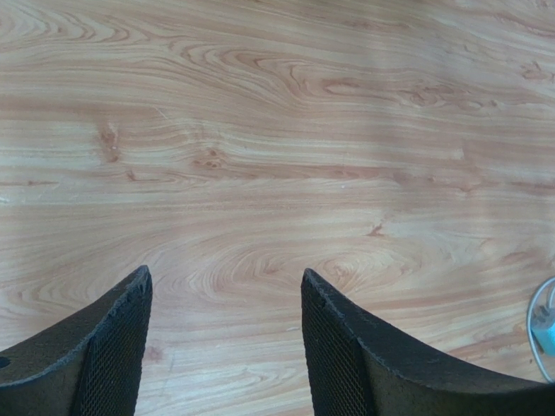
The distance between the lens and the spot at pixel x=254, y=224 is 41.6 cm.
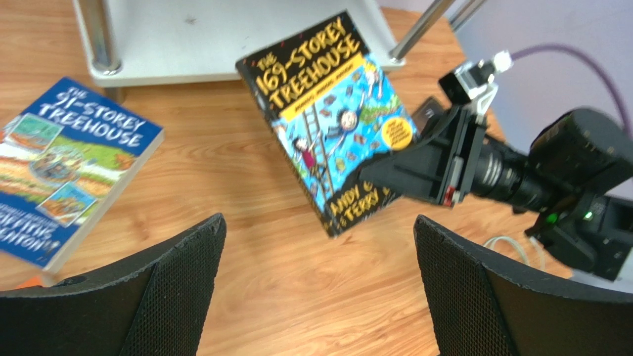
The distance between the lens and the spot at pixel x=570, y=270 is 68.4 cm.
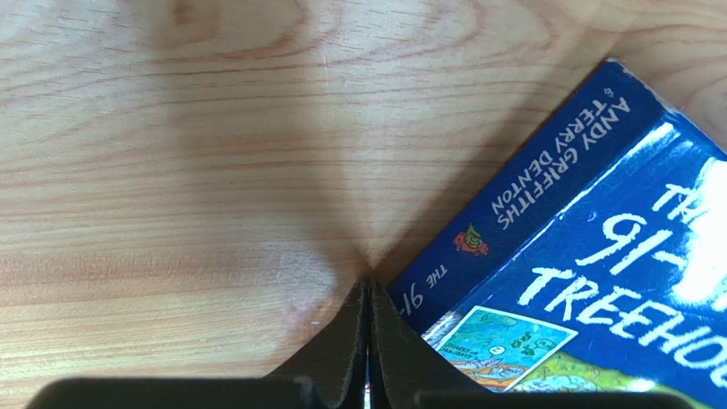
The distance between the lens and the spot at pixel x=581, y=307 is 13.1 cm.
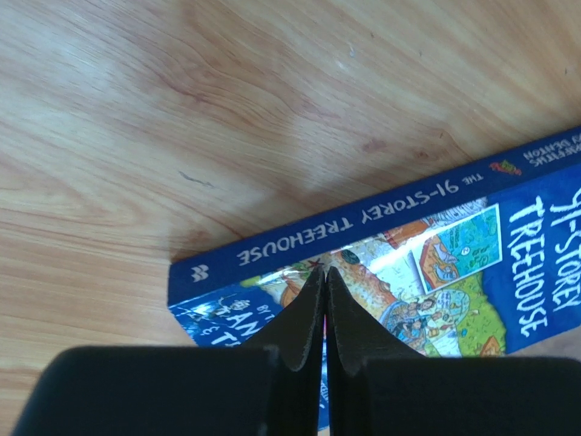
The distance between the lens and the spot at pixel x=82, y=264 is 16.0 cm.
